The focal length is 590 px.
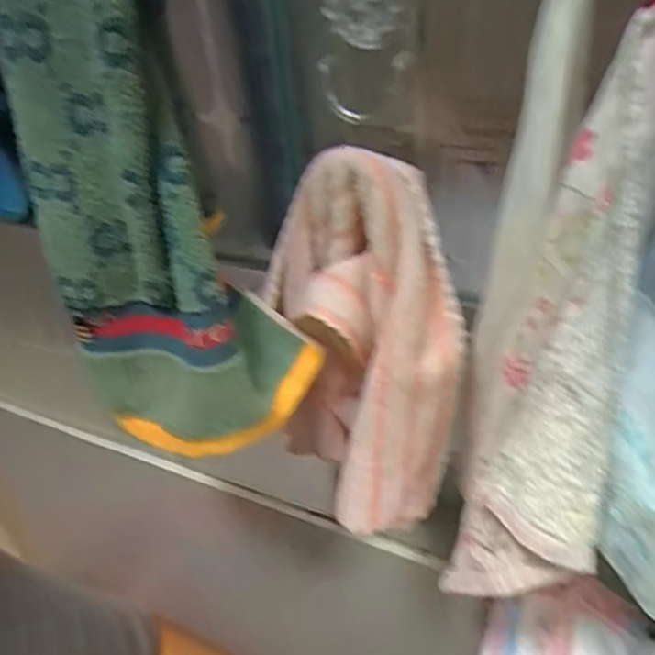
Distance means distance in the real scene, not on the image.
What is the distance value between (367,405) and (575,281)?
0.164m

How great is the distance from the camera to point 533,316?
1.130 feet

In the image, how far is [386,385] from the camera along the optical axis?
1.332ft

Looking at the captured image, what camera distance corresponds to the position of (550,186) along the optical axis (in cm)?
32.6

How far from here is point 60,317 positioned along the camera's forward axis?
78.9cm

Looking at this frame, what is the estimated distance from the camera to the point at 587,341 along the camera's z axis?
326mm

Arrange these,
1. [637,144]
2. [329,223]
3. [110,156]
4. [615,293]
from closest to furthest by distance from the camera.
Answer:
[637,144] → [615,293] → [110,156] → [329,223]

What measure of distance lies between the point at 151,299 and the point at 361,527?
239 millimetres

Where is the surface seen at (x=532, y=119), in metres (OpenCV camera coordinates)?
(0.116, -0.117, 0.330)

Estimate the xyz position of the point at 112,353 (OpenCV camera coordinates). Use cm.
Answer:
(-15.9, 1.9, 43.3)

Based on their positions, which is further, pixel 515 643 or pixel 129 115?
pixel 515 643

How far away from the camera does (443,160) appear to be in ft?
1.347

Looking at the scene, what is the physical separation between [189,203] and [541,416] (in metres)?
0.251

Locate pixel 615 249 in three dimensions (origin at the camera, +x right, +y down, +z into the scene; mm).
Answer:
(155, -42, 317)

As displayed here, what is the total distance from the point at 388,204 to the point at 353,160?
3.6 cm

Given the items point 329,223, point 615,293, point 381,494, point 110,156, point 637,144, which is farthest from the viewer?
point 381,494

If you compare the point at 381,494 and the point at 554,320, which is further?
the point at 381,494

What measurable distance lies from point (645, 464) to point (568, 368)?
8.5 cm

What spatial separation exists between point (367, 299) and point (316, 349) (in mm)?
78

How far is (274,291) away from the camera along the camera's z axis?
450 mm

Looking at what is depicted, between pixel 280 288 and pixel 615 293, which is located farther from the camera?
pixel 280 288

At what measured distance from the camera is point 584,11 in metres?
0.291

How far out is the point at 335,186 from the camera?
0.375 metres
